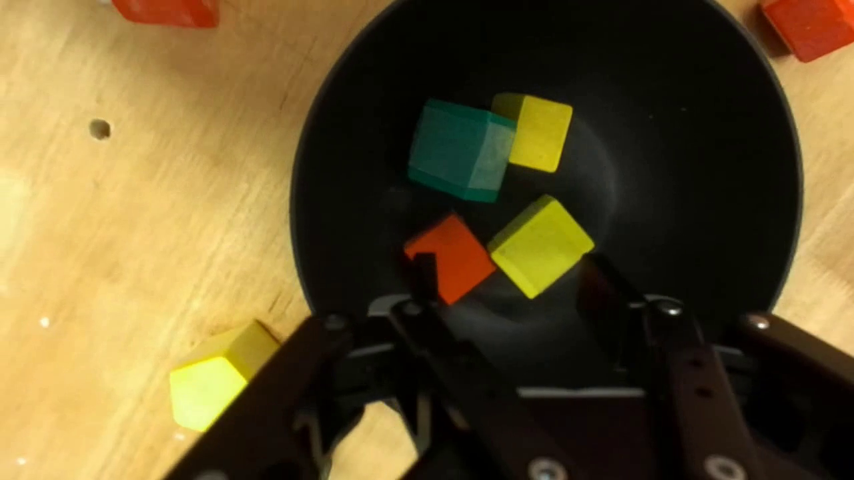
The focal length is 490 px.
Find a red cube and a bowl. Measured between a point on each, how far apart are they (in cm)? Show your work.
Red cube: at (462, 259), depth ≈ 21.0 cm
Bowl: at (713, 173), depth ≈ 18.6 cm
Offset across the image ≈ 10.0 cm
Depth offset = 21.0 − 18.6 = 2.4 cm
Distance = √(offset across the image² + depth offset²) = √(10.0² + 2.4²) = 10.3 cm
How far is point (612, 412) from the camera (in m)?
0.091
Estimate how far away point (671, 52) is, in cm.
17.0
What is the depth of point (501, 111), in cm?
20.2
